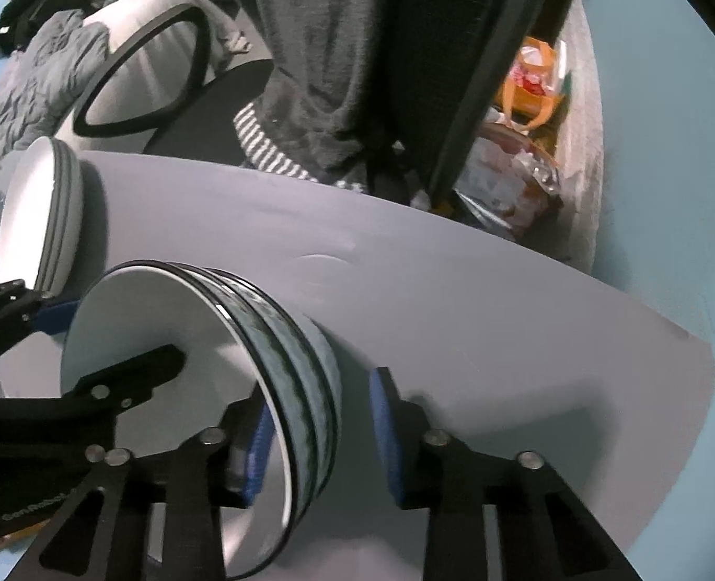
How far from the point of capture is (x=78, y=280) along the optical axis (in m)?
0.20

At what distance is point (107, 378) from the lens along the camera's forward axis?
0.299 feet

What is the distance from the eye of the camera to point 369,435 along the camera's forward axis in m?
0.16

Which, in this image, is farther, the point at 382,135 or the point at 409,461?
the point at 382,135

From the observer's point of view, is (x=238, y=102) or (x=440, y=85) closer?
(x=440, y=85)

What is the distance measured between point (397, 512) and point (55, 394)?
1.119 ft

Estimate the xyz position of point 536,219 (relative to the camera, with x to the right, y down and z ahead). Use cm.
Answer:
(35.2, -13.9, 55.1)

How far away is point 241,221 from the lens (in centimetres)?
17.0

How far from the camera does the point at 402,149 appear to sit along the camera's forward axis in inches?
15.27

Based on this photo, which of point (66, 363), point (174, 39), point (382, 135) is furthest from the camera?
point (174, 39)

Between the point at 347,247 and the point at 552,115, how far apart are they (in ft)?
2.23

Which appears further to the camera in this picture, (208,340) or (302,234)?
(302,234)

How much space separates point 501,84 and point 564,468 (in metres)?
0.19

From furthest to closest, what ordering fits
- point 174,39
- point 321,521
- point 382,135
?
point 174,39 → point 382,135 → point 321,521

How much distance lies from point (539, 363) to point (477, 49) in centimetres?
14.3

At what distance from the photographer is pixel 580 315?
0.14 m

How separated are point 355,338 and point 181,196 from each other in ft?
0.46

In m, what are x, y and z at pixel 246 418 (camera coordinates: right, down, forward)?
(-0.030, 0.036, 0.080)

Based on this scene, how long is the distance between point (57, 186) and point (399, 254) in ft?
0.79

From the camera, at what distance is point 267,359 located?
0.238 feet

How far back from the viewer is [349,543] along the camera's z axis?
157 mm

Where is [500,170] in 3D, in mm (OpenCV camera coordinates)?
(279, -228, 546)

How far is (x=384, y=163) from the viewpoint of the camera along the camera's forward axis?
1.208 ft
